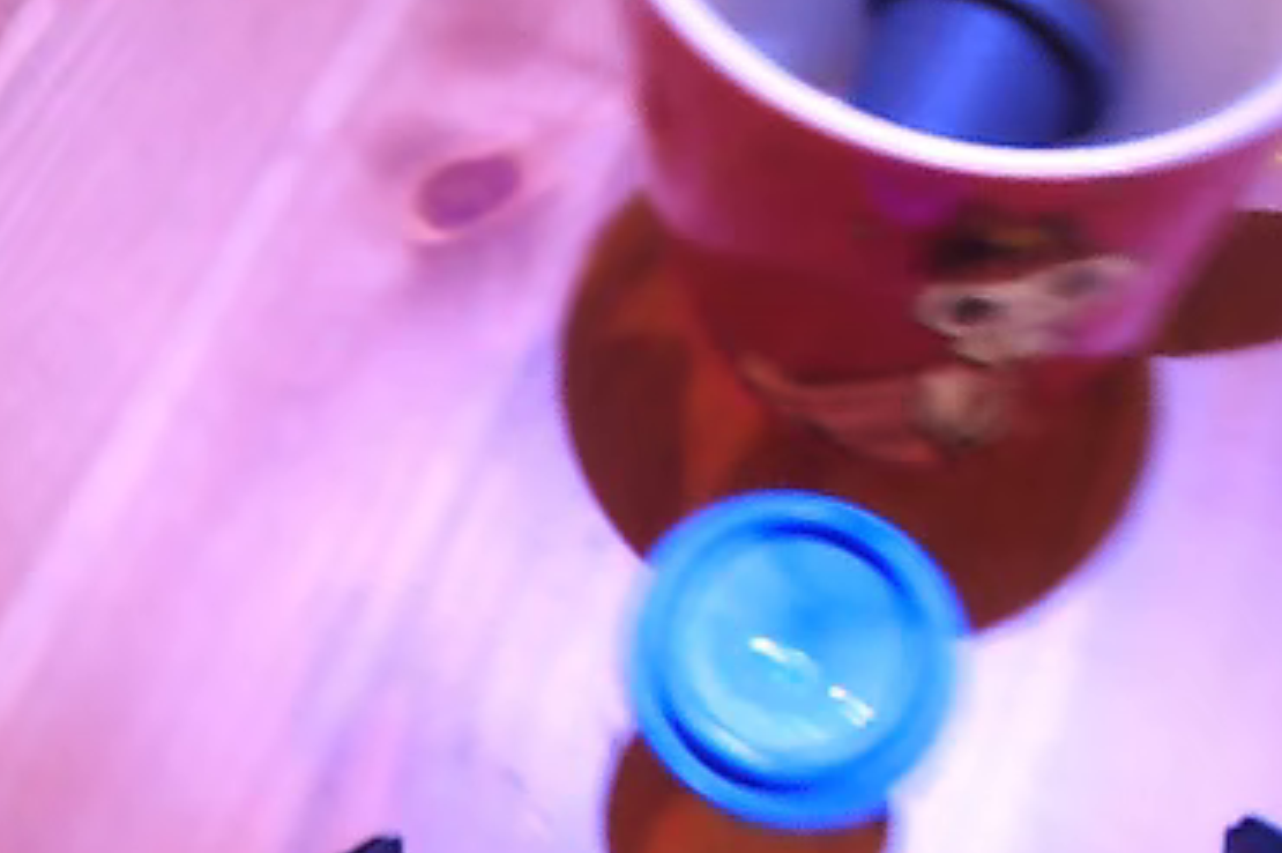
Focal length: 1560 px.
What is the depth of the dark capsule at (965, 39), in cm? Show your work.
Actual span ≈ 3.2 cm
Edges: (868, 23), (1111, 64)
Span in pixels = √((1111 − 868)² + (64 − 23)²) = 246 px
Depth = focal length × actual span / span in pixels = 1560 × 3.2 / 246 = 20.3 cm
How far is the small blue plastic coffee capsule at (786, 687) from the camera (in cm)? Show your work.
Actual span ≈ 3.4 cm
Edges: (752, 823), (833, 500)
Span in pixels = √((833 − 752)² + (823 − 500)²) = 333 px
Depth = focal length × actual span / span in pixels = 1560 × 3.4 / 333 = 15.9 cm
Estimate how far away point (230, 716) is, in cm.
19.6
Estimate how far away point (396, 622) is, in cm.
20.2
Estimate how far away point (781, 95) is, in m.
0.14
